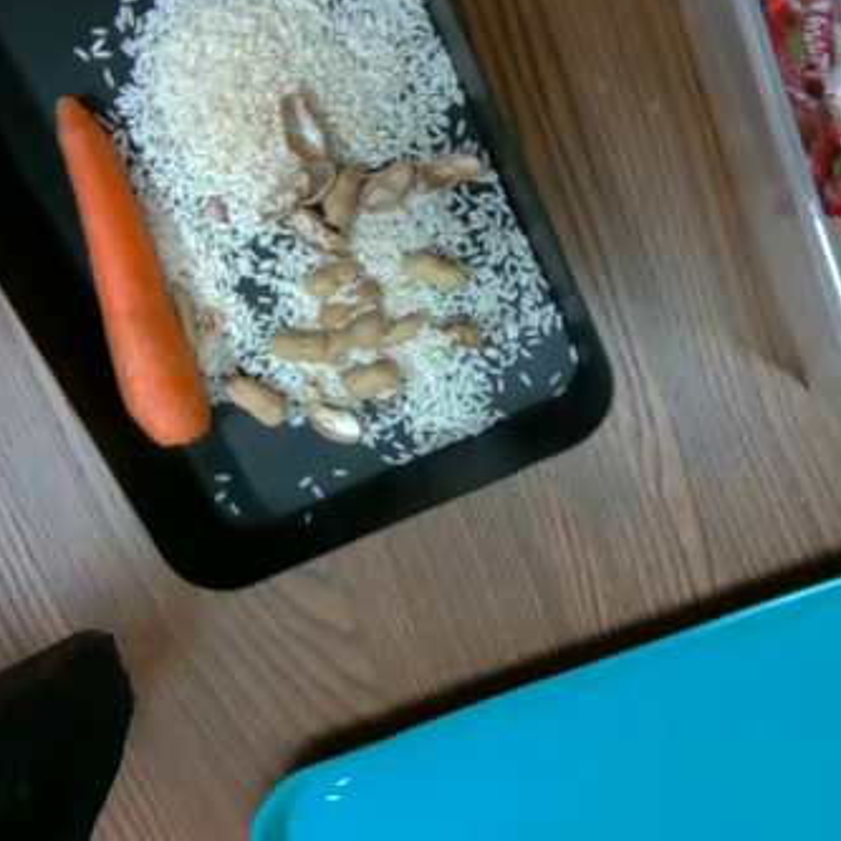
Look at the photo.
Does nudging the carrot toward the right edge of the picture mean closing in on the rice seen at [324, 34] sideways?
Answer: yes
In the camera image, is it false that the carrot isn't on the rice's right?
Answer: no
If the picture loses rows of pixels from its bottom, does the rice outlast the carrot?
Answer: yes
